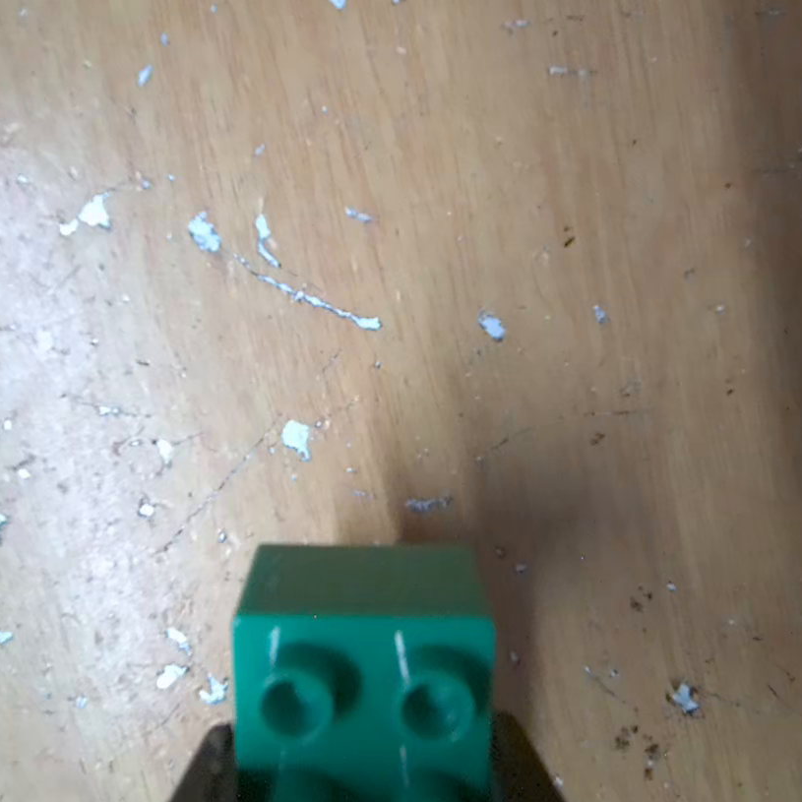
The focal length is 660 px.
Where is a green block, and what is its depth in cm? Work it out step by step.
Location: (363, 625)
Opposite edges: (238, 761), (489, 761)
Span in pixels = 489 − 238 = 251 px
Actual span ≈ 3.0 cm
Distance = focal length × actual span / span in pixels = 660 × 3.0 / 251 = 7.9 cm
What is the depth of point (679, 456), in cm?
15.8
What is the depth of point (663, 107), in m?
0.15
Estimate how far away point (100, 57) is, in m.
0.15
